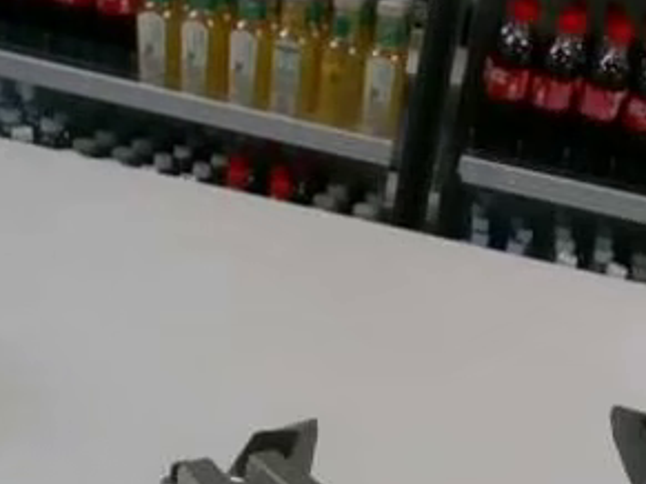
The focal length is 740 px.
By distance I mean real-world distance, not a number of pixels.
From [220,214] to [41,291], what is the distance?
0.574ft

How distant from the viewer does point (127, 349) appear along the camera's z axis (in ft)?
1.464

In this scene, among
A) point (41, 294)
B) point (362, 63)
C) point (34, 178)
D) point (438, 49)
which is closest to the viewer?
point (41, 294)

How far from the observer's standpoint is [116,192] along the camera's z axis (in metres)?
0.649

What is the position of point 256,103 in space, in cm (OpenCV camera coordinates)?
(-9.8, -21.7, 120.5)

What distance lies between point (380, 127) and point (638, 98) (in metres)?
0.391

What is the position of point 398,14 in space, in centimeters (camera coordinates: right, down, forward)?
(11.6, -33.9, 110.8)

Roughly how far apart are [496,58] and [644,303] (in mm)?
584

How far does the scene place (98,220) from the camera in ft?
1.958

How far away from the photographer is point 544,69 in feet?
3.478

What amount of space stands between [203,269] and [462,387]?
0.684 ft

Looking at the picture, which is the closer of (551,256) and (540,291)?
(540,291)

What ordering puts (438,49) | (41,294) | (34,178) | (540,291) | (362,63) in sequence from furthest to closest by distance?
(362,63) > (438,49) > (34,178) > (540,291) > (41,294)

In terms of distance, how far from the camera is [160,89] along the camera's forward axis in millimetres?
1225

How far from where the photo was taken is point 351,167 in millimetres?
1379

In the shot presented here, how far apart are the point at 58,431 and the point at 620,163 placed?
93.1 centimetres

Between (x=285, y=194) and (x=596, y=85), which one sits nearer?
(x=596, y=85)

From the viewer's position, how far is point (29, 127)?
1402mm

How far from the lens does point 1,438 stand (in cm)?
37.1

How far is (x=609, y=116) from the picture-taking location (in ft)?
3.448

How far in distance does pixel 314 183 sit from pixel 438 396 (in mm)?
933

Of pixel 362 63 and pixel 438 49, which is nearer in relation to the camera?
pixel 438 49

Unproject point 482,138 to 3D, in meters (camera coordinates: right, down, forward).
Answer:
(0.246, -0.158, 1.112)
